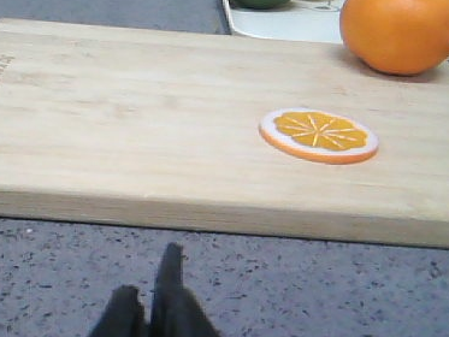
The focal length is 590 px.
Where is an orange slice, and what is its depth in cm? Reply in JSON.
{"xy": [308, 132], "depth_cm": 29.6}
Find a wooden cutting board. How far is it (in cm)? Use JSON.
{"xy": [59, 120], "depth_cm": 29.7}
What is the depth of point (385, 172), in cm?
27.3
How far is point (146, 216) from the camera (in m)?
0.247
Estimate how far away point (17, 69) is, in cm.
35.5
